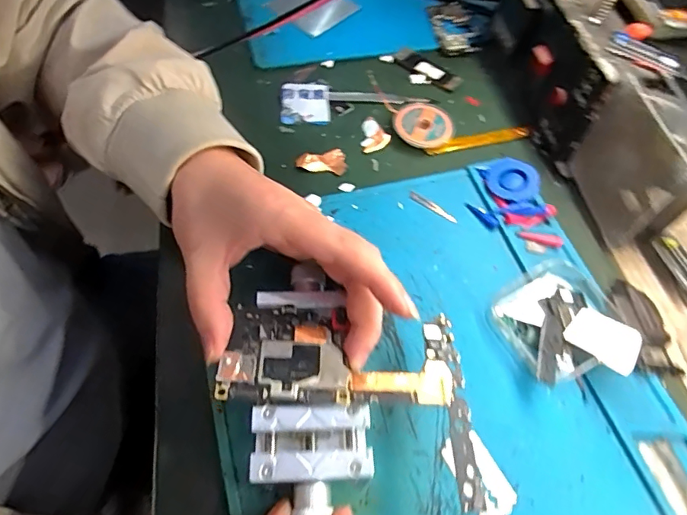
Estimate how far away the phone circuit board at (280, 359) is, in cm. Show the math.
Opposite edges: (213, 370), (350, 371)
Actual span ≈ 7.0 cm
Span in the image = √((350 - 213)² + (371 - 370)²) = 137 px
Focal length ≈ 490 px
Depth = focal length · actual span / span in the image = 490 · 7.0 / 137 = 25.0 cm
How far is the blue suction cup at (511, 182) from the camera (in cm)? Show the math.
Opposite edges: (484, 180), (540, 180)
Actual span ≈ 4.1 cm
Span in the image = 540 - 484 = 56 px
Depth = focal length · actual span / span in the image = 490 · 4.1 / 56 = 35.9 cm
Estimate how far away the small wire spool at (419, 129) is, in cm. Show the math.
Opposite edges: (392, 126), (453, 126)
Actual span ≈ 4.9 cm
Span in the image = 453 - 392 = 61 px
Depth = focal length · actual span / span in the image = 490 · 4.9 / 61 = 39.4 cm
